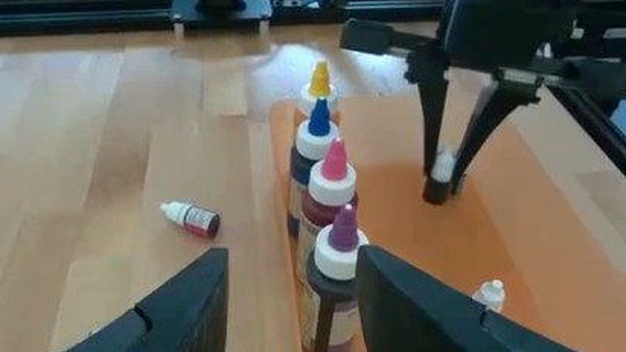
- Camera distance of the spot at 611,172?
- ~472 millimeters
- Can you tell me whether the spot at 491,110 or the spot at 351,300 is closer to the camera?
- the spot at 351,300
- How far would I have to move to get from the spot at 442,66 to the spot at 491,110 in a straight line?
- ~44 millimeters
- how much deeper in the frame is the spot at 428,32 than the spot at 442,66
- ~302 millimeters
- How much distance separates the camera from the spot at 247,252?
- ~368 millimeters
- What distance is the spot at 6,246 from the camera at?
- ~351 millimeters
